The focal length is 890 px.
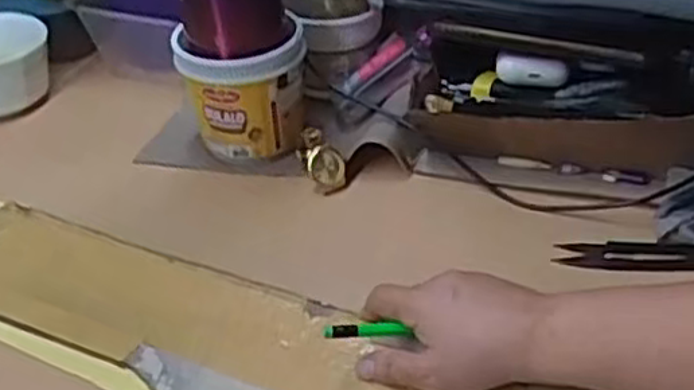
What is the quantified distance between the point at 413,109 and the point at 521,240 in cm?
12.3

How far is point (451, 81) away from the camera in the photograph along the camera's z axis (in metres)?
0.672

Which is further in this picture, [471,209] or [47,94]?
[47,94]

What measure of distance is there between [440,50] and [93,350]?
0.310 metres

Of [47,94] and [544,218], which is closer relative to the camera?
[544,218]

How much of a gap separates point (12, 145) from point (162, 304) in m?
0.240

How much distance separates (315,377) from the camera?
50.9 cm

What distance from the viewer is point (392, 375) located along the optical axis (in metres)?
0.482

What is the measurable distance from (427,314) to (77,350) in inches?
8.47

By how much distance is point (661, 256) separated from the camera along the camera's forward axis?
553 mm

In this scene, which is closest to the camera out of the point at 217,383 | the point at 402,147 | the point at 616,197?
the point at 217,383

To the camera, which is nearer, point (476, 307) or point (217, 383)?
point (476, 307)

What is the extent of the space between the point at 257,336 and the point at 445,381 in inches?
5.07

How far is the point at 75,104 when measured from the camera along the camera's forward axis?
2.530 feet

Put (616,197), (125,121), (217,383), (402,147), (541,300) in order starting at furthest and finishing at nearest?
(125,121) → (402,147) → (616,197) → (217,383) → (541,300)

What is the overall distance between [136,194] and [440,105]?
9.08 inches

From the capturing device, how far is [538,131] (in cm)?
61.1

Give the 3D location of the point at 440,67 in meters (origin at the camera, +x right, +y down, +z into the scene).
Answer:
(0.071, -0.095, 0.662)

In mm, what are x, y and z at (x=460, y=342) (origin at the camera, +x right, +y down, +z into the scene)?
(59, 76, 451)

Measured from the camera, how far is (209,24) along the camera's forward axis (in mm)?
638

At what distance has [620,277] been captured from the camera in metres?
0.551

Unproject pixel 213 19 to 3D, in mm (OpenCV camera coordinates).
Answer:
(-91, -121, 629)

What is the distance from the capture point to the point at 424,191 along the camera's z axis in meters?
0.645
